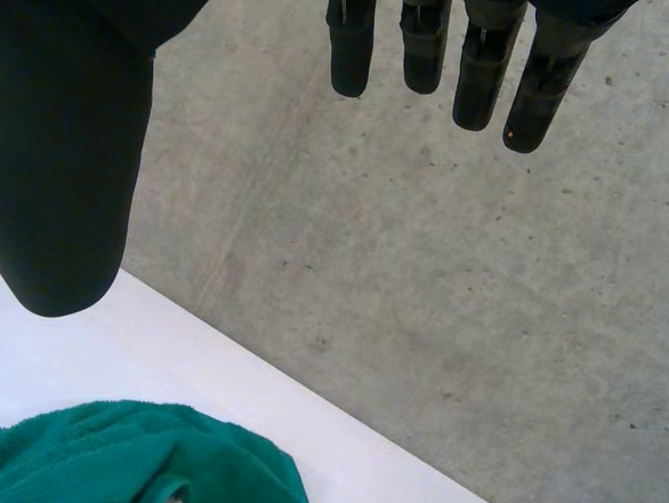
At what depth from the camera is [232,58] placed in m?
0.69

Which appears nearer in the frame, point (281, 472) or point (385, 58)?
point (281, 472)

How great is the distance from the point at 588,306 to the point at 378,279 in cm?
29.4

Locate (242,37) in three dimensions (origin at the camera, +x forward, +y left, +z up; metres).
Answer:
(0.686, 0.141, 0.328)

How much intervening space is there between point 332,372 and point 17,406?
410 mm

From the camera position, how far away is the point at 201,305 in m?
0.74

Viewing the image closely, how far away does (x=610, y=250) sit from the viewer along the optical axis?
1.998 ft

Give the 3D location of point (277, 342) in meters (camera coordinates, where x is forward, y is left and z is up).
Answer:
(0.716, 0.090, -0.144)

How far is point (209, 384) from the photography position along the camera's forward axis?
1.963 feet

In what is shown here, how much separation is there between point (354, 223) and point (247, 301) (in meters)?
0.21

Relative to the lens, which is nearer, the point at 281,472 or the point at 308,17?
the point at 281,472

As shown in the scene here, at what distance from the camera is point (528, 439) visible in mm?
652

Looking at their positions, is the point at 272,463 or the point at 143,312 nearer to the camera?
the point at 272,463

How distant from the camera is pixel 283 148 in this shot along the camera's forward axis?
0.69m

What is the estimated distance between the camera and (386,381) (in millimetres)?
686

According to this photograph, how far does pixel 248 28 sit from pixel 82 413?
573mm

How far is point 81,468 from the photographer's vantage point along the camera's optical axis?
0.30m

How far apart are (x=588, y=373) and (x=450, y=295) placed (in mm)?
219

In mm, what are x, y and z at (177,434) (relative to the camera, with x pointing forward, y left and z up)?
(363, 127, -149)

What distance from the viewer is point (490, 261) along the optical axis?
2.104 feet

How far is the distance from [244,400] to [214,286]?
0.20 meters
